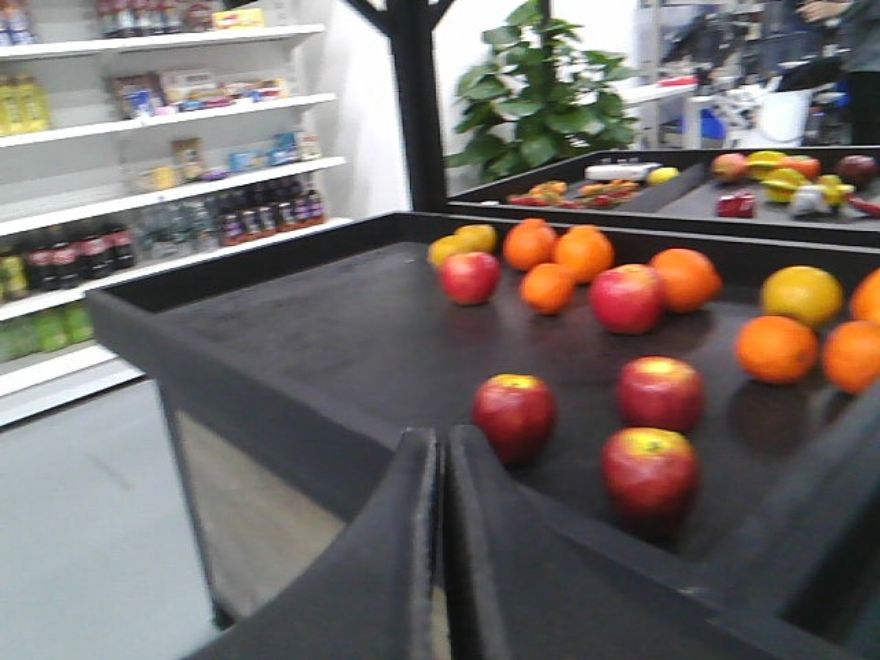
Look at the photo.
The depth of the apple at (514, 404) relative to the leafy plant at (542, 103), from the camera's perspective: closer.
With the orange at (777, 349) as reference, camera depth of the leafy plant at (542, 103): farther.
To bring the orange at (777, 349) to the horizontal middle of the image, push it to the left.
To reach the apple at (514, 404), the orange at (777, 349) would have to move horizontally in the image, toward the left.
In this shot, the vertical image direction of the leafy plant at (542, 103) with respect to the apple at (514, 404) is up.
Sliding the orange at (777, 349) over to the leafy plant at (542, 103) would move it in the image in this vertical direction: up.
